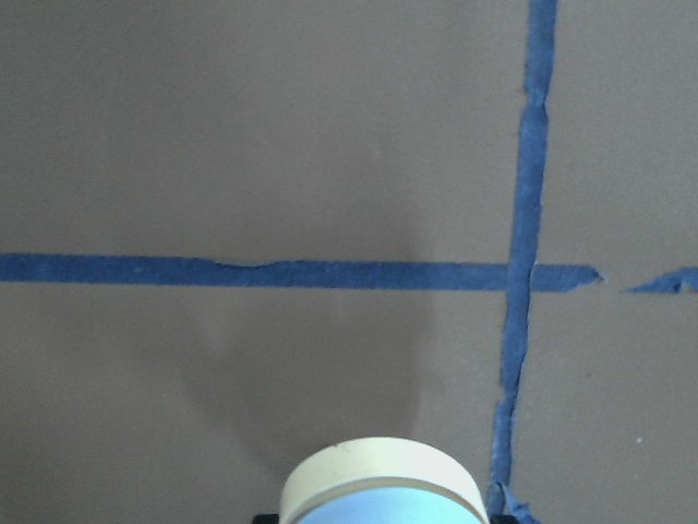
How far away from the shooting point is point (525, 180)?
0.19 m

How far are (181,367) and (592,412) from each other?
162 millimetres

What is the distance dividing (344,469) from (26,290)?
5.23 inches

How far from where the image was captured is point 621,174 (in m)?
0.18

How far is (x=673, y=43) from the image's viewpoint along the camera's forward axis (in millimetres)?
177

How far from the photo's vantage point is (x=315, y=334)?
19.1cm

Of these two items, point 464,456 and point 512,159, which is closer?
point 512,159

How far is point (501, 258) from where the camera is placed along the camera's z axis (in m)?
0.19

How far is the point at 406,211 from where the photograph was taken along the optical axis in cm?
18.4

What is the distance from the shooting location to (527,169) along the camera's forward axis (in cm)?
18.5

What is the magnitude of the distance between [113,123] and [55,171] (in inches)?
1.05

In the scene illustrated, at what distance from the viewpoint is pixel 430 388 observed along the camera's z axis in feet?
0.65

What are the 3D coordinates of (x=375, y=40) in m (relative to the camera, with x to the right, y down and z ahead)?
(0.009, -0.076, 0.173)

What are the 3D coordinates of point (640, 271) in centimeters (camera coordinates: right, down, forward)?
(11.1, 0.2, 19.3)

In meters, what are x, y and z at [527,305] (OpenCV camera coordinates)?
(0.068, 0.015, 0.193)

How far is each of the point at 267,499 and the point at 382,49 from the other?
17.6 centimetres

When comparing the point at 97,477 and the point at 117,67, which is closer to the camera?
the point at 117,67

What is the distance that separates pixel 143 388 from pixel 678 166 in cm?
21.5

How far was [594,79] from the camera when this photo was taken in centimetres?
17.9

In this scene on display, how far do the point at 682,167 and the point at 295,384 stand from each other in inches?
6.47
